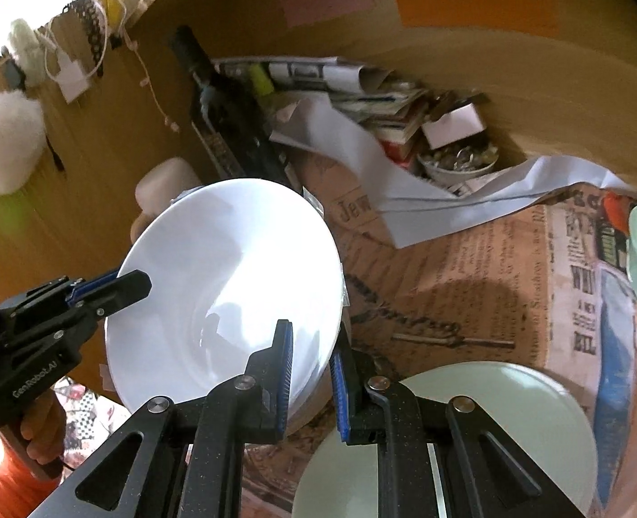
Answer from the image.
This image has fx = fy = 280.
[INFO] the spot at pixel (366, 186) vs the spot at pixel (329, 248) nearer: the spot at pixel (329, 248)
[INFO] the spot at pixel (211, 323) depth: 16.5cm
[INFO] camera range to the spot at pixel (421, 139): 30.5cm
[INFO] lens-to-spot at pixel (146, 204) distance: 27.2cm
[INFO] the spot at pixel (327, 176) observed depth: 30.6cm
